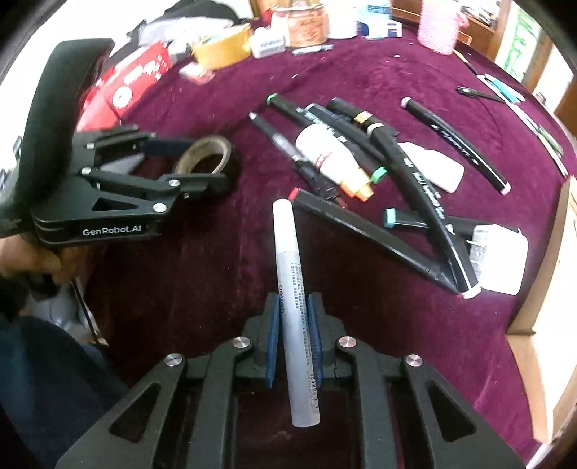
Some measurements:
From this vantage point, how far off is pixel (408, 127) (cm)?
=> 17.7cm
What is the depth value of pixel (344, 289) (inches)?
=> 5.6in
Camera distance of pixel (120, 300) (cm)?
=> 16.0cm
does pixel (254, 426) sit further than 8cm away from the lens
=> yes
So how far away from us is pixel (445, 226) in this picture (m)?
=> 0.115m
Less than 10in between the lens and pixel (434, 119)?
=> yes
